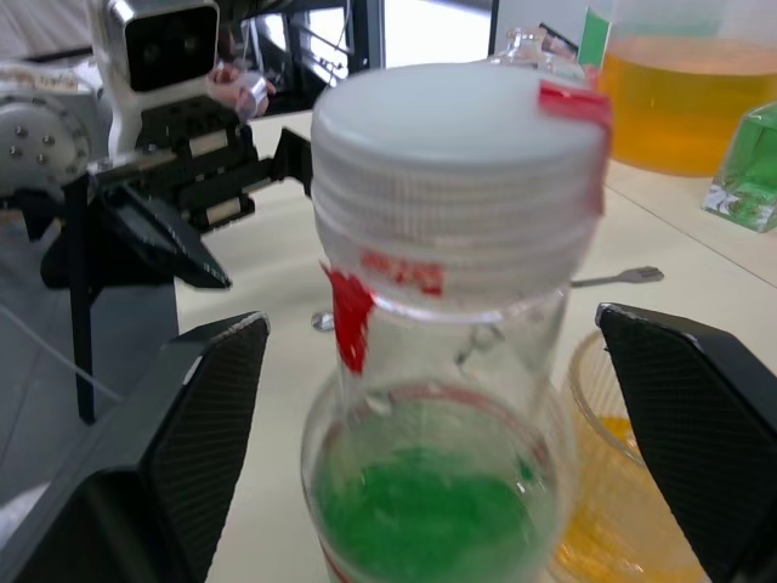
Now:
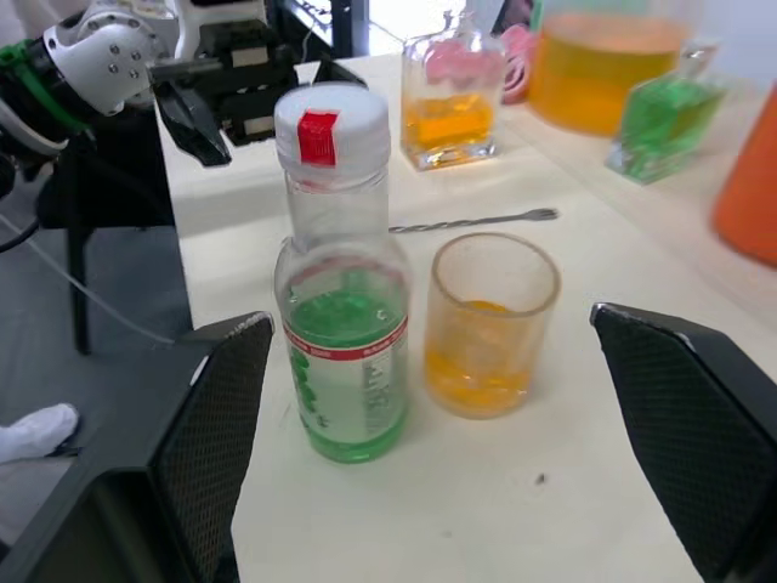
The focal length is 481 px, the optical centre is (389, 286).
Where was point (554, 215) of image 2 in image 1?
[658, 275]
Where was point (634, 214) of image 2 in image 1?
[763, 270]
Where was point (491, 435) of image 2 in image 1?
out of view
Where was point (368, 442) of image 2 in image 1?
out of view
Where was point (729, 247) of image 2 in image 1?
out of view
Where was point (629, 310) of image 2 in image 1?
on the gripper
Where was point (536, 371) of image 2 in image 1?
hidden
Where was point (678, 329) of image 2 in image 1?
on the gripper
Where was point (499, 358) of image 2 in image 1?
hidden
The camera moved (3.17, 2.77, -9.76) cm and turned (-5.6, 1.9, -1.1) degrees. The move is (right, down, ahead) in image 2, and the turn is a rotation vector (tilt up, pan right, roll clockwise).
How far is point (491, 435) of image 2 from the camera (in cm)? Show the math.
Same point in image 1: out of view, so can't triangulate
Estimated depth ~ 28.5 cm
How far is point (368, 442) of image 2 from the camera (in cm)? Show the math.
Same point in image 1: out of view, so can't triangulate
Estimated depth ~ 25.7 cm
